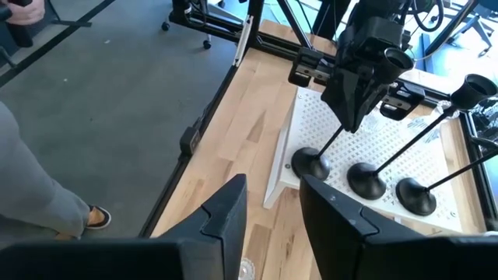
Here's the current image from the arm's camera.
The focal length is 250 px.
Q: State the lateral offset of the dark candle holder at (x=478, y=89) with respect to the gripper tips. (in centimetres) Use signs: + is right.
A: 21.6
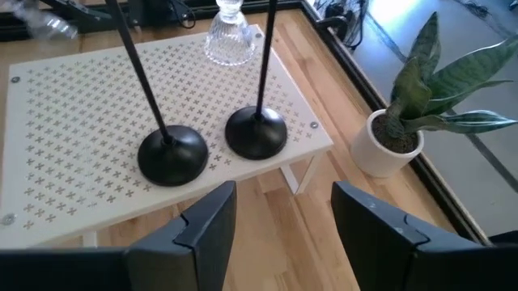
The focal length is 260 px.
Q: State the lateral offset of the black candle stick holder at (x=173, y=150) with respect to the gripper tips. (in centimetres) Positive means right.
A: -9.6
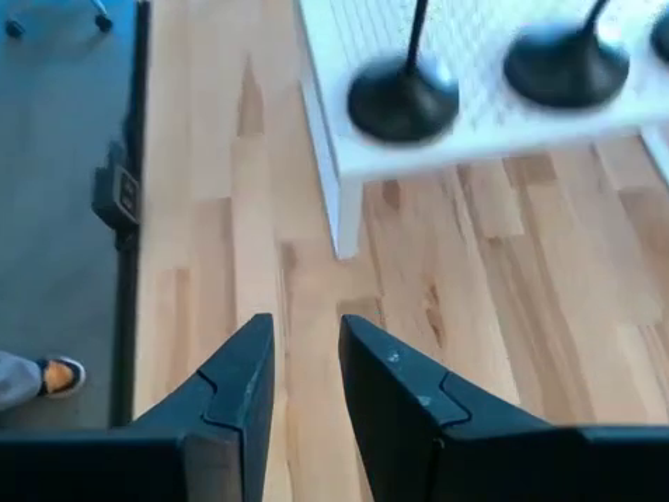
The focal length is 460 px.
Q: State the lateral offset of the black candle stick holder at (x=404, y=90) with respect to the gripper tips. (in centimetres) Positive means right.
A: 6.8
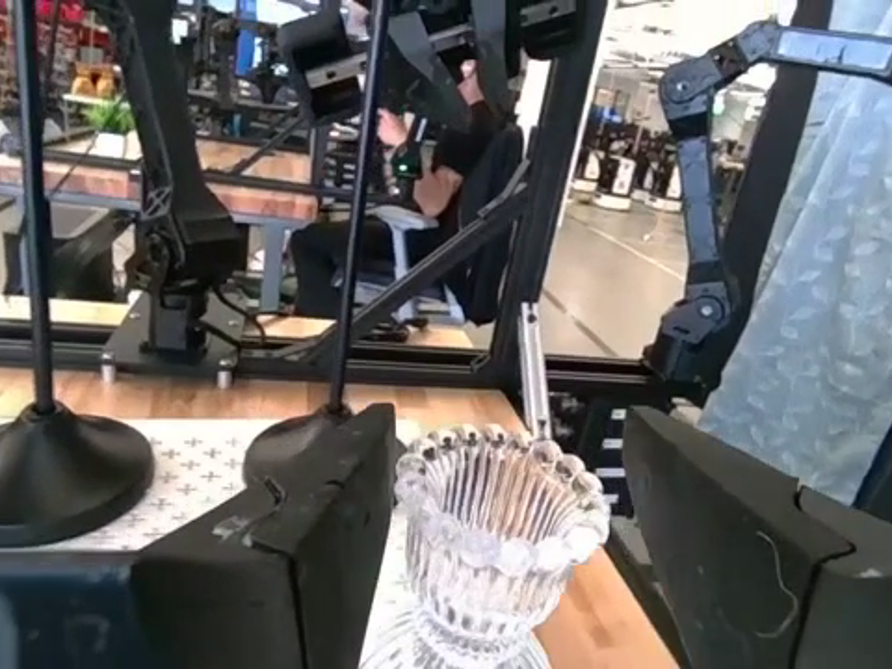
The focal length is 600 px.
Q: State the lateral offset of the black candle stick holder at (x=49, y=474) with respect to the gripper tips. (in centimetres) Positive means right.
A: -14.7
